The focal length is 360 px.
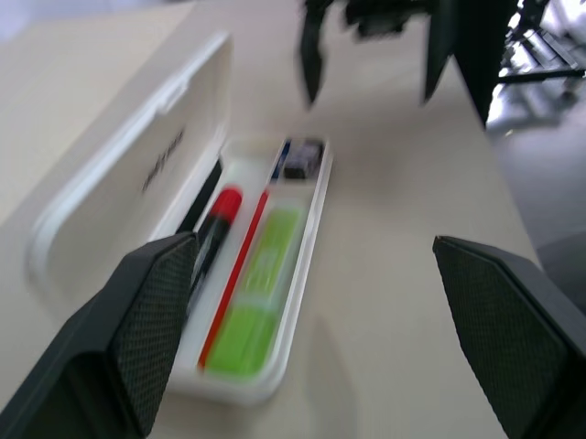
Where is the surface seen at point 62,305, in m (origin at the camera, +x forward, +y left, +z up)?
(0.134, 0.086, -0.032)

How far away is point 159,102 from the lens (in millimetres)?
166

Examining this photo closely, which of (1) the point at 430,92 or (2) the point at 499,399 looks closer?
(2) the point at 499,399

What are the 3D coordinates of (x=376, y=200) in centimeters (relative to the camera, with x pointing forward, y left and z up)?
(24.5, -5.7, 1.4)

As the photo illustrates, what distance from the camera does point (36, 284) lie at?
0.120m

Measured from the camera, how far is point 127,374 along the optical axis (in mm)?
61

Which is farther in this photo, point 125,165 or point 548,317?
point 125,165

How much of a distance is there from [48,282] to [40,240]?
0.016 meters

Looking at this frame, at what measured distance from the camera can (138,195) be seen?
0.598ft

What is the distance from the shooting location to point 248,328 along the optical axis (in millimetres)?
171

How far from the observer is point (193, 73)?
194mm

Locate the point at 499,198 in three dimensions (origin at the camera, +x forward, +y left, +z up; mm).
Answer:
(230, -132, 14)

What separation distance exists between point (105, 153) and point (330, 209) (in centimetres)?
14.5

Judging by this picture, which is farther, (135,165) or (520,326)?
(135,165)

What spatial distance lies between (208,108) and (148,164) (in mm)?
79

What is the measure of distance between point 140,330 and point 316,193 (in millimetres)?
183

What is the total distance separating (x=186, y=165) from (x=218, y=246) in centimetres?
6.1

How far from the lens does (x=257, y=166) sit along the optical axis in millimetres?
284

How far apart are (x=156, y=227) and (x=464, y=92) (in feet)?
0.942

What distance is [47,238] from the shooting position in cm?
11.7

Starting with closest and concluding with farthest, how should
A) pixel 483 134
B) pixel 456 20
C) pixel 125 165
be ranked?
pixel 125 165
pixel 456 20
pixel 483 134

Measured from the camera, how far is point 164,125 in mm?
182

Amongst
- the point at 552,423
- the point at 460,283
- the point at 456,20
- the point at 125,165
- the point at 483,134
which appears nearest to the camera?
the point at 552,423
